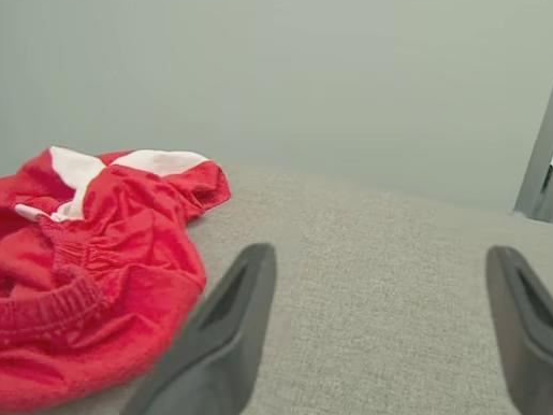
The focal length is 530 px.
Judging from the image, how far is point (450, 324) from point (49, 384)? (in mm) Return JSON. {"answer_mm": 214}
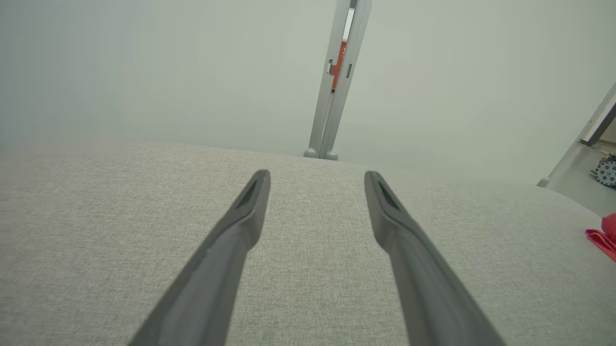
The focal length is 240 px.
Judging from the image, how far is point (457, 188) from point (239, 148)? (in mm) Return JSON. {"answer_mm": 570}
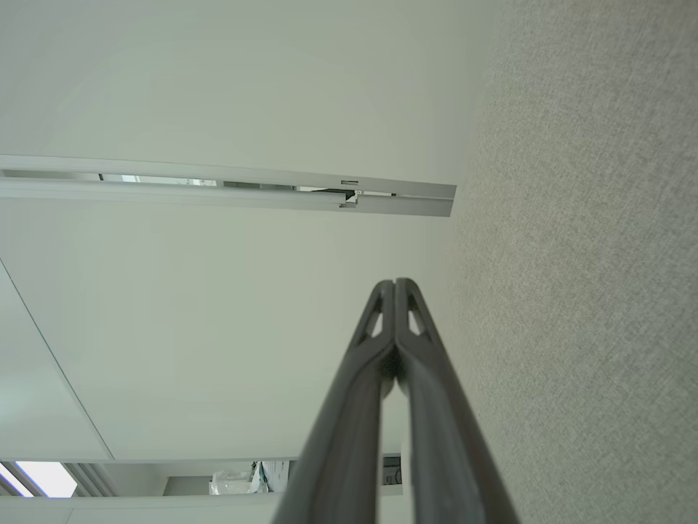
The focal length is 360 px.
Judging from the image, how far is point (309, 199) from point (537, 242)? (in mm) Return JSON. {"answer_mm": 599}
